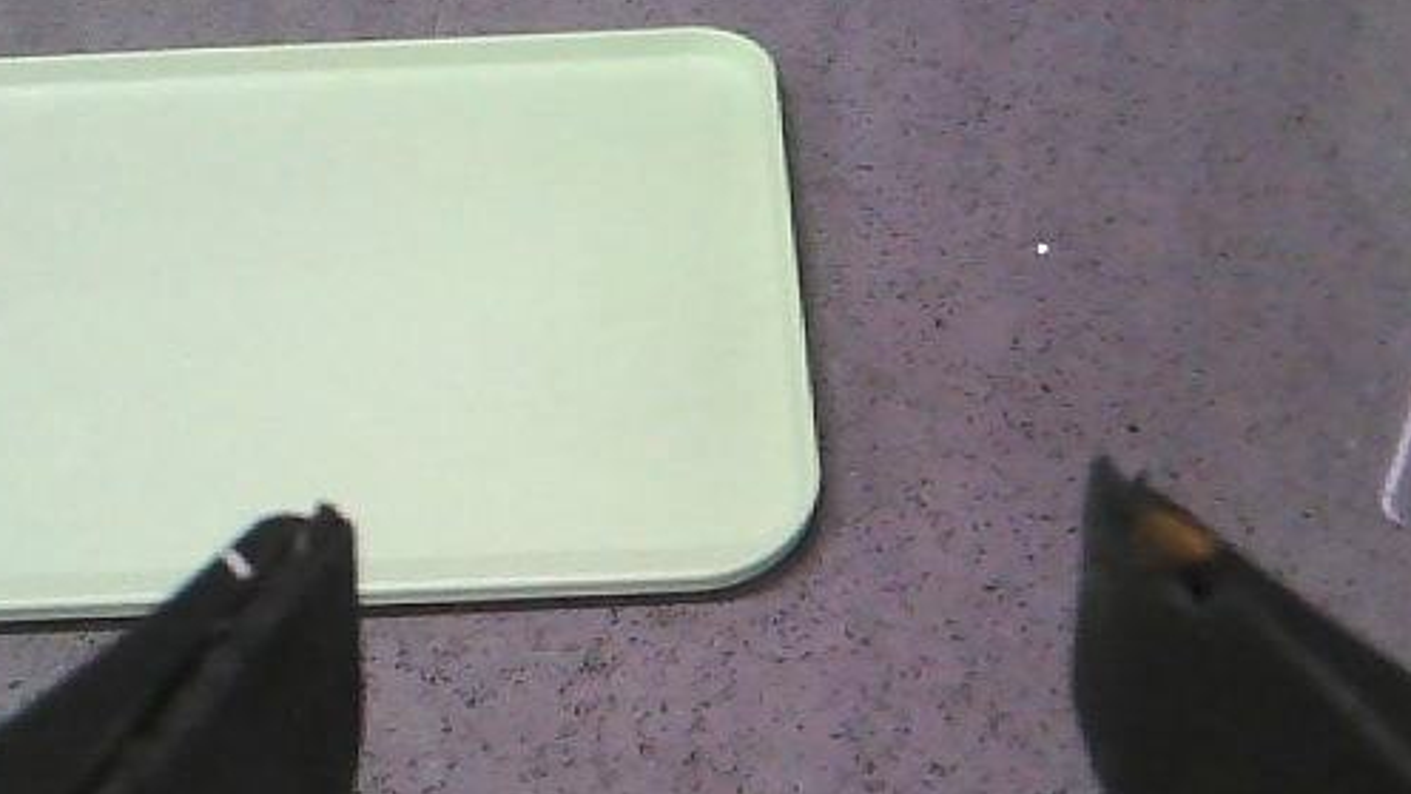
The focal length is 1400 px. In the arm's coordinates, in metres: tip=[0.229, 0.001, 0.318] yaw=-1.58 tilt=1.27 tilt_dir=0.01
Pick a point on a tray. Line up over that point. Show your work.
Tray: at (118, 308)
Going straight down, the gripper lands: below the image
Offset right in the image: about -0.206 m
Offset up in the image: about 0.273 m
Image right, in the arm's axes = (cos(yaw), sin(yaw)) = (cos(-1.58), sin(-1.58)) = (-0.009, -1.000)
Image up, in the arm's axes = (-sin(yaw), cos(yaw)) = (1.000, -0.009)
Move = offset right * image right + offset up * image up = -0.206 * (-0.009, -1.000) + 0.273 * (1.000, -0.009) = (0.275, 0.204) m
Target = tip + move = (0.229, 0.001) + (0.275, 0.204) = (0.504, 0.205) m
Distance to move = sqrt(0.275^2 + 0.204^2) = 0.342 m
Lined up already (within 0.02 m)? 0.342 >= 0.02, so no
